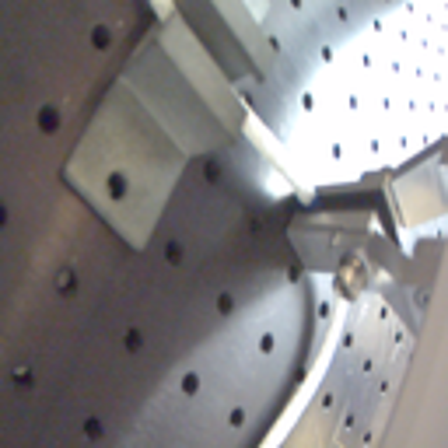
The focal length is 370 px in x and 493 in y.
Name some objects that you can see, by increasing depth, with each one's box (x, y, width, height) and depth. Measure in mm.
gray metal bracket: [63, 14, 182, 238]; 98 mm
perforated metal panel: [0, 0, 448, 448]; 122 mm

